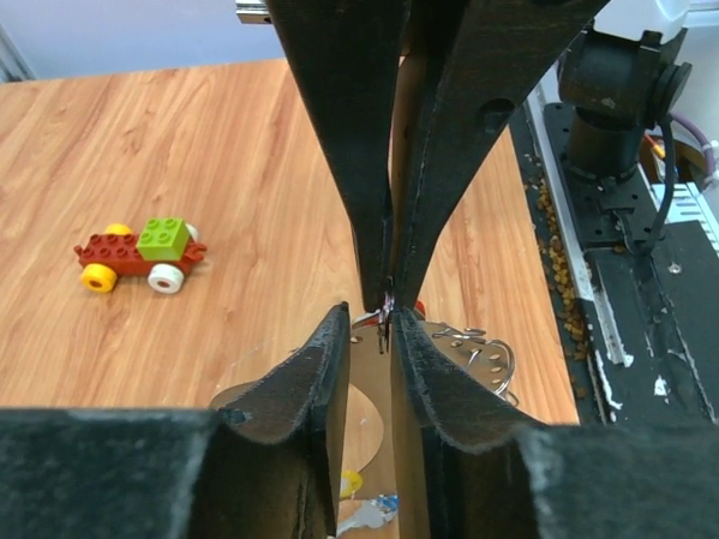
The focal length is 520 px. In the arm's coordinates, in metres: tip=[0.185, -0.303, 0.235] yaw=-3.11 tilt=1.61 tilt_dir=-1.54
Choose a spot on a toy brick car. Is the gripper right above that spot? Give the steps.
Toy brick car: at (159, 256)
Going straight down, the gripper lands at: (370, 316)
Offset right in the image ~ -0.208 m
Offset up in the image ~ 0.200 m
Image right, in the arm's axes = (cos(yaw), sin(yaw)) = (cos(-3.11), sin(-3.11)) = (-1.000, -0.032)
Image up, in the arm's axes = (-sin(yaw), cos(yaw)) = (0.032, -1.000)
Move = offset right * image right + offset up * image up = -0.208 * (-1.000, -0.032) + 0.200 * (0.032, -1.000) = (0.214, -0.193) m
Goal = tip + move = (0.185, -0.303) + (0.214, -0.193) = (0.399, -0.496) m
Distance to move = sqrt(0.214**2 + (-0.193)**2) = 0.288 m
Lined up (within 0.02 m)? 0.288 >= 0.02, so no
